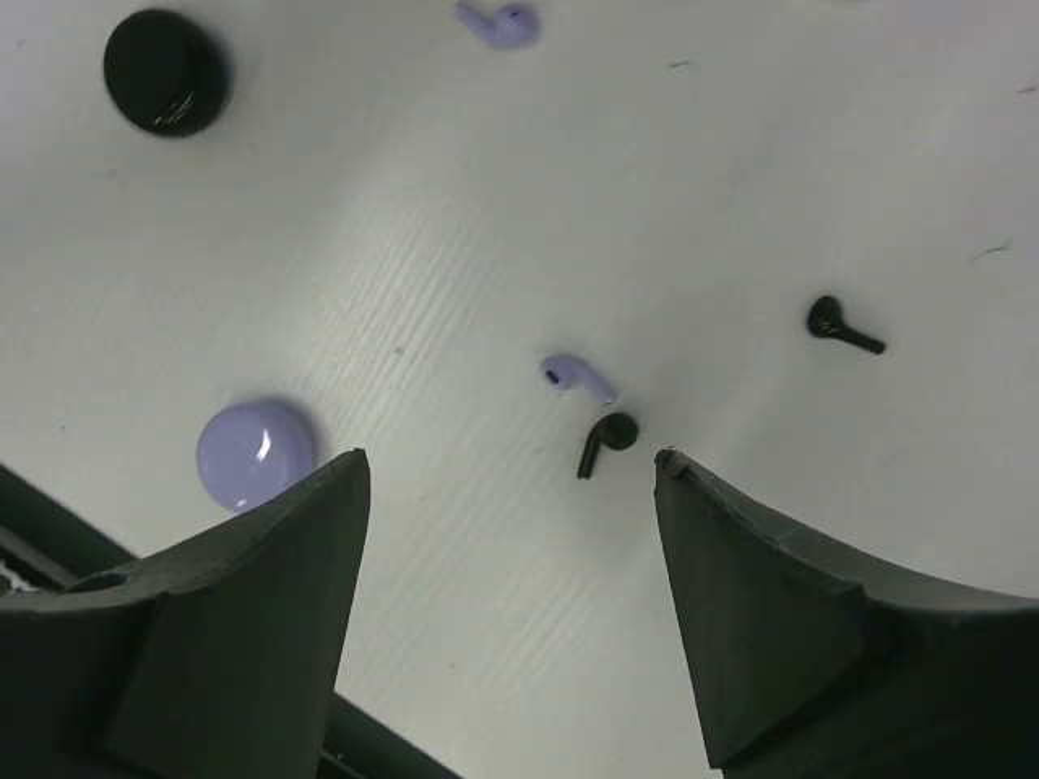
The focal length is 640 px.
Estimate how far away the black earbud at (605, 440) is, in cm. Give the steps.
Real size ≈ 2.6 cm
Endpoints: (582, 458), (634, 419)
Apparent size = sqrt((634 - 582)^2 + (458 - 419)^2) = 65 px
Distance = focal length * real size / apparent size = 640 * 2.6 / 65 = 25.6 cm
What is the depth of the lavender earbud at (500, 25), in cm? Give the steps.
Real size ≈ 3.0 cm
Endpoints: (464, 23), (540, 28)
Apparent size = sqrt((540 - 464)^2 + (28 - 23)^2) = 76 px
Distance = focal length * real size / apparent size = 640 * 3.0 / 76 = 25.3 cm
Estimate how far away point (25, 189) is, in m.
0.28
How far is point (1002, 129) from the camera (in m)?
0.23
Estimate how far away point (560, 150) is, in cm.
25.1
